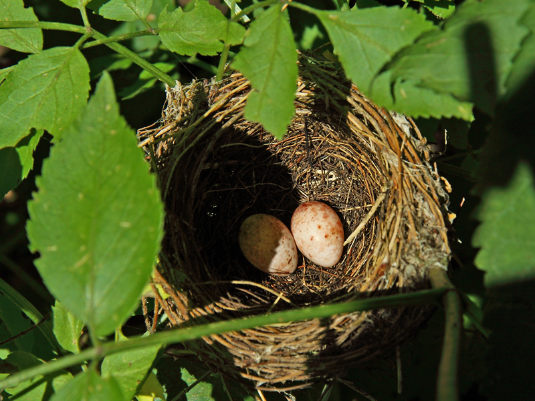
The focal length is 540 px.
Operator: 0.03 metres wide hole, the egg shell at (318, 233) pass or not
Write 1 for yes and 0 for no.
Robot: 1
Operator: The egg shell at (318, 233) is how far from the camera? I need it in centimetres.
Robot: 18.3
